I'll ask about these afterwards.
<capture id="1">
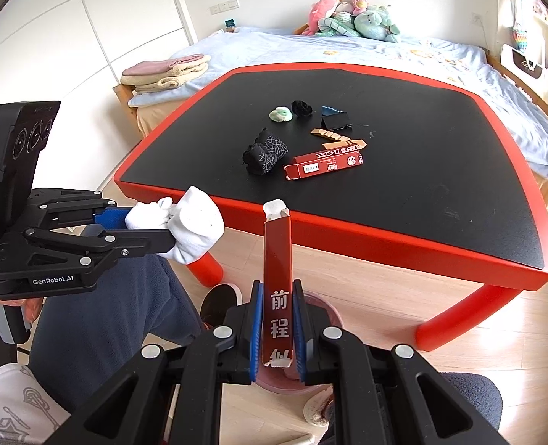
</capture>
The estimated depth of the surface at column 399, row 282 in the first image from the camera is 0.610 m.
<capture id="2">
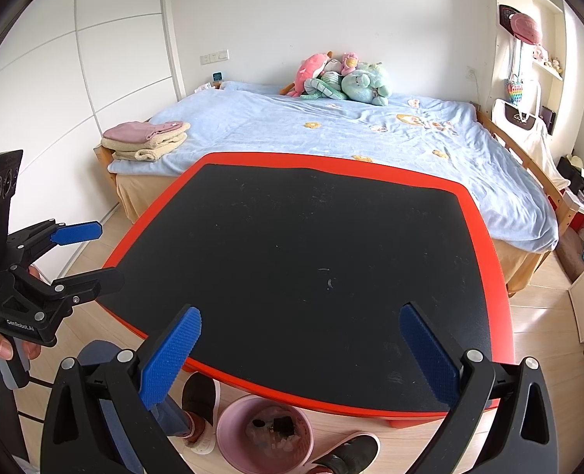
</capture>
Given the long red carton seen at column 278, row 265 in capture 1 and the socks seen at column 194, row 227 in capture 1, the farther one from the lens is the socks.
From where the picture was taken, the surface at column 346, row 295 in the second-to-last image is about 0.625 m away.
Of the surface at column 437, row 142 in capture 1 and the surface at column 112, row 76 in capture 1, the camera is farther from the surface at column 112, row 76 in capture 1.
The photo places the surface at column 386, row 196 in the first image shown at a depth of 0.223 m.
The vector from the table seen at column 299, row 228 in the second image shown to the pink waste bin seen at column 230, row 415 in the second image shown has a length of 0.454 m.
